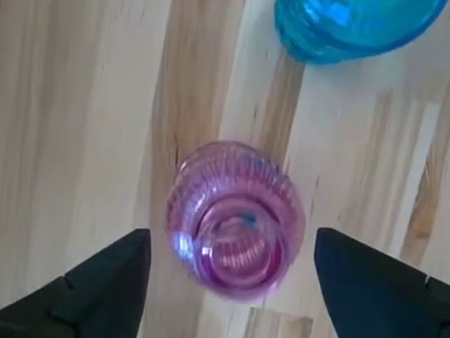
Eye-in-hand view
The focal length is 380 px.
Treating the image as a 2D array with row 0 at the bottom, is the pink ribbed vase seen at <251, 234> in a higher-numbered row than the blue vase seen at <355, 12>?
No
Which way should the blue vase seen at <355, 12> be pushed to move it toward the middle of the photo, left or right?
Left
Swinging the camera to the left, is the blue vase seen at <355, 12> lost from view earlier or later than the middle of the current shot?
Earlier
